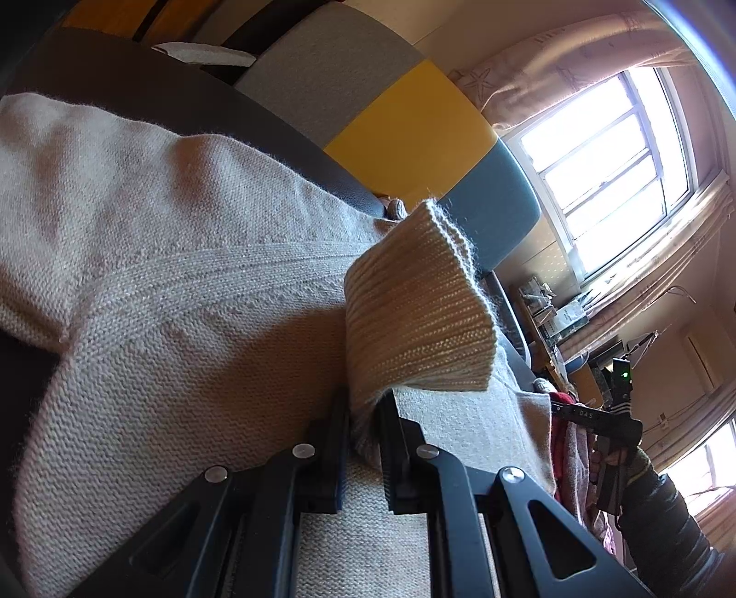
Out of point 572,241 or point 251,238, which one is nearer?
point 251,238

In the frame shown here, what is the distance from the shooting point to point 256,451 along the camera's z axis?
0.304ft

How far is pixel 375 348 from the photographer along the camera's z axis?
109 millimetres

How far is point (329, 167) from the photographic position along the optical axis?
1.038 feet

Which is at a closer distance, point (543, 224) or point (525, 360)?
point (525, 360)

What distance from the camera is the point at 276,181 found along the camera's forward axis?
0.17 m

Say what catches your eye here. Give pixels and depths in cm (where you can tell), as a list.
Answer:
- window (607, 170)
- dark table (138, 97)
- cream knit sweater (161, 285): 9.0 cm
- cluttered shelf (552, 313): 123.9 cm

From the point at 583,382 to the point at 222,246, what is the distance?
7.794 ft

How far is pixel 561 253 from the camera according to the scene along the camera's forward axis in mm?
1267

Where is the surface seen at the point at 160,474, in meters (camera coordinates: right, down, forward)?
(-0.065, 0.050, 0.064)

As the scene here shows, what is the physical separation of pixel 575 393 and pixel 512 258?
1198 millimetres

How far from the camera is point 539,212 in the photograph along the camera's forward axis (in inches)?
36.06

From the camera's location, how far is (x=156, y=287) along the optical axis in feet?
0.29

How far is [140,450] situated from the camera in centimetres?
6.3

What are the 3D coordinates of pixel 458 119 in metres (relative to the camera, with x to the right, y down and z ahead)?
(0.305, -0.631, 0.698)

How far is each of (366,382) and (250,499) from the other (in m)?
0.06

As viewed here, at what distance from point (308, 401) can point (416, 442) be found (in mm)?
54

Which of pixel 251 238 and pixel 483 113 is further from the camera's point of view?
pixel 483 113
